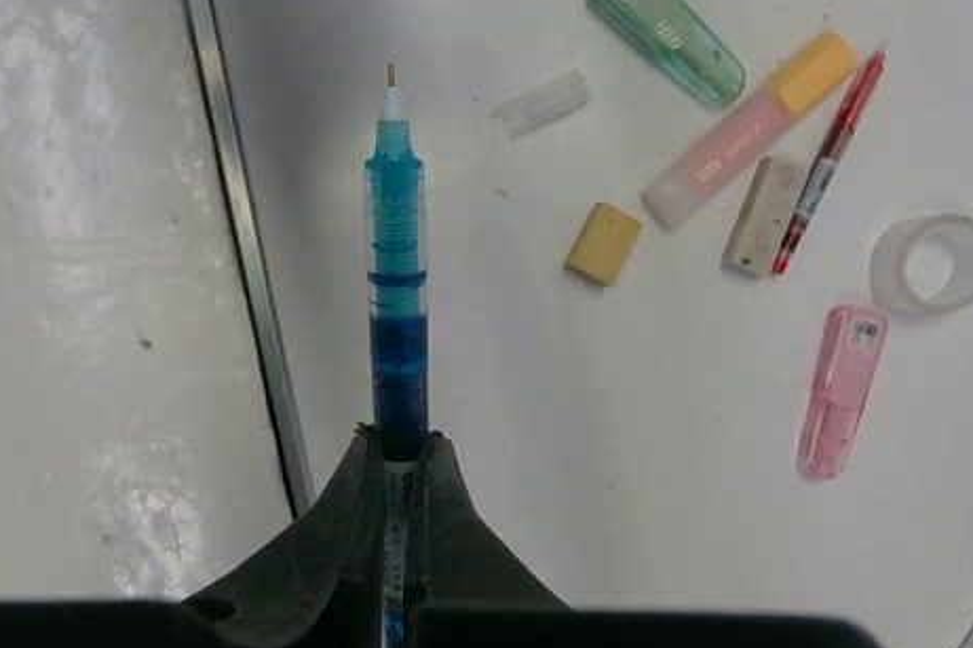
> What's the grasp width for the labelled white eraser at <777, 186> in m? Return JSON.
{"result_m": 0.024}
> Determine whether the pink marker at <855, 332> is narrower than 0.01 m. Return JSON.
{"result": false}
> The labelled white eraser at <777, 186>: how long in m? Return JSON.
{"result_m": 0.056}
> 0.01 m of clearance, enough for the yellow eraser at <608, 237>? Return JSON.
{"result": false}
> how long is the pink marker at <855, 332>
(Unit: m) Return JSON.
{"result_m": 0.083}
> Tell which is farther away: the yellow eraser at <608, 237> or the thin blue pen at <397, 201>. Return JSON.
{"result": "yellow eraser"}
